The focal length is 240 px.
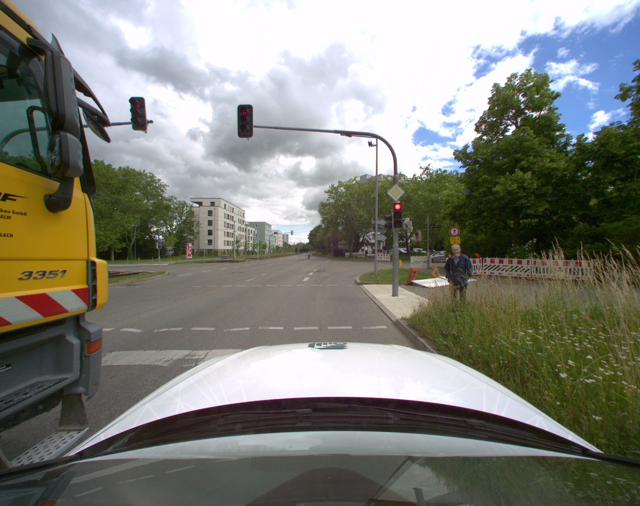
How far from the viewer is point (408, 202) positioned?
120ft

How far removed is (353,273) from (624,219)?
12.9 metres

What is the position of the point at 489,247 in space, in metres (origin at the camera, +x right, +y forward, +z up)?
(11.54, 16.71, 0.28)

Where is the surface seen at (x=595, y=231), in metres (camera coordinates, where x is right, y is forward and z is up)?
(15.47, 13.65, 1.14)

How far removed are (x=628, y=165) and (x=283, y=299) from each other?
16.4m

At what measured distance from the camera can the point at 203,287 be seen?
1070 centimetres

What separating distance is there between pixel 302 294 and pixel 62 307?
7.32 metres

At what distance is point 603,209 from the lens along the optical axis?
1156 cm

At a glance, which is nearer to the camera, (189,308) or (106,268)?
(106,268)

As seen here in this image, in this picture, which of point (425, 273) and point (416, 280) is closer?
point (416, 280)

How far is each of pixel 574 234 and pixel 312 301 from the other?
538 inches

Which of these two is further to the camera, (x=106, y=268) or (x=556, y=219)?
(x=556, y=219)

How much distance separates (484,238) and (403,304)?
16.0 m

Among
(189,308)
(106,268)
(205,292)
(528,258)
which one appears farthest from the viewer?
(528,258)

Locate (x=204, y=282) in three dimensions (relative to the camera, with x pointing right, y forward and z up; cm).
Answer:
(-618, 1236, -159)

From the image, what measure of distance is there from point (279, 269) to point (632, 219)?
66.9ft

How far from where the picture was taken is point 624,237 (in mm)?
10595

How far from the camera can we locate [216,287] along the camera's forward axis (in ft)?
34.3

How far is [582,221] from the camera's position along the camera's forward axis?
40.7 feet

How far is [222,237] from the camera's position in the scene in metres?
74.9

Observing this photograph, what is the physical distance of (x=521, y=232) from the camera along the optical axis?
15.1 meters

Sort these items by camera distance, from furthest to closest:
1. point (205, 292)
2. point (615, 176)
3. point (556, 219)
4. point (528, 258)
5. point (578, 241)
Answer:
point (556, 219)
point (528, 258)
point (578, 241)
point (615, 176)
point (205, 292)

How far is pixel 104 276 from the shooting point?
172 cm
